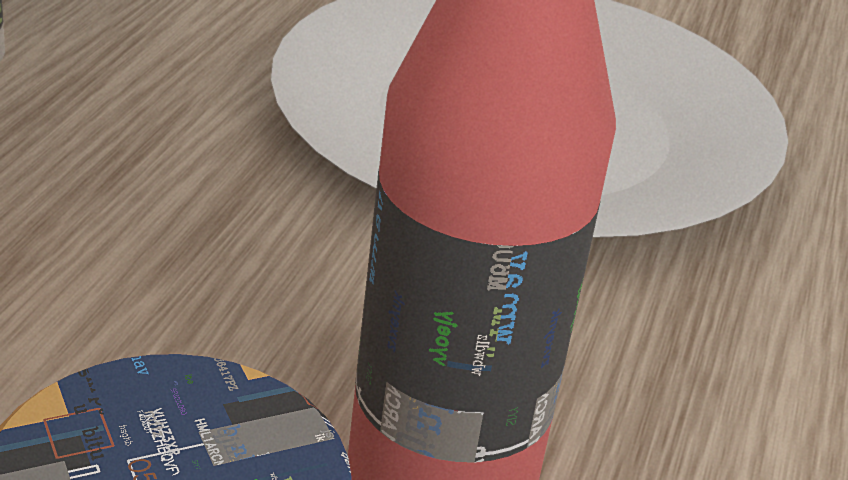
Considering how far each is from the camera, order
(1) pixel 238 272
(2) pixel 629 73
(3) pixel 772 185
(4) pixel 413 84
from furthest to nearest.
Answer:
(2) pixel 629 73
(3) pixel 772 185
(1) pixel 238 272
(4) pixel 413 84

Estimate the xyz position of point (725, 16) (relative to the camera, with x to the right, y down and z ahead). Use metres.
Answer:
(0.165, -0.122, 0.759)

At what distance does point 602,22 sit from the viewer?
70.1cm

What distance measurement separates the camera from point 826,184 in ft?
2.038

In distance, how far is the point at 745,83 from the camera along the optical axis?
65.5 cm

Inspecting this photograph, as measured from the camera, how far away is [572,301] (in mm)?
377

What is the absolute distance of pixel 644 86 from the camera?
2.188 feet

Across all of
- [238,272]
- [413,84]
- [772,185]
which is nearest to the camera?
[413,84]

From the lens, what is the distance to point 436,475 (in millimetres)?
395

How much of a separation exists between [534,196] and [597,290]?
20.0 cm

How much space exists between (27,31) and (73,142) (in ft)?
0.339

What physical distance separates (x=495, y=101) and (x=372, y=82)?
313 mm

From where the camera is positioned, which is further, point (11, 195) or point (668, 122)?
point (668, 122)

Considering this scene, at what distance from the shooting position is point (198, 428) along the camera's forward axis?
0.281m

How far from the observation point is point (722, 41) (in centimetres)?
73.2

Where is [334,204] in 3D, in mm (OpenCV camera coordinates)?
(-36, -14, 564)

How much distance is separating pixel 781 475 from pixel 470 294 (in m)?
0.161

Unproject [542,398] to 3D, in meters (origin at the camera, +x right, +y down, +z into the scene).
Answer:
(0.033, 0.045, 0.390)

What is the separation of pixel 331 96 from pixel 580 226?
10.81 inches

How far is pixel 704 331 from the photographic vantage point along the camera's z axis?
1.710 ft

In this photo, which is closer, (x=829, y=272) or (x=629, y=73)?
(x=829, y=272)

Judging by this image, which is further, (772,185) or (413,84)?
(772,185)
